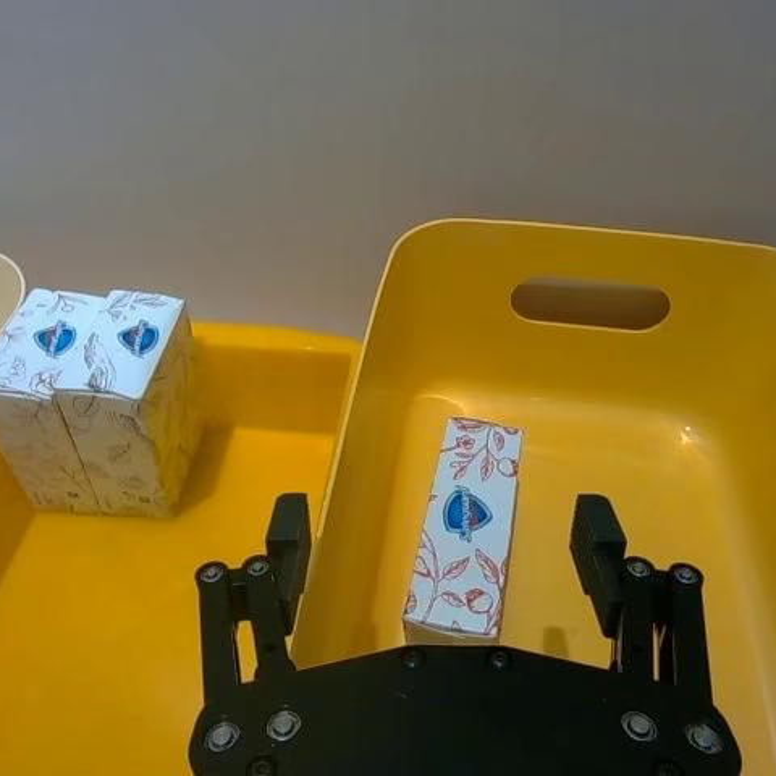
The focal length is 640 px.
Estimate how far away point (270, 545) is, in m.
0.154
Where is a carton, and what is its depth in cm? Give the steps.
Position in the image: (469, 477)
Opposite edges: (422, 527), (512, 538)
Span in the image = sqrt((512 - 422)^2 + (538 - 527)^2) = 91 px
Actual span: about 3.6 cm
Depth = focal length * actual span / span in the image = 640 * 3.6 / 91 = 25.3 cm
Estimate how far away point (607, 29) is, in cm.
24.2
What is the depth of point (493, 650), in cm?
12.2
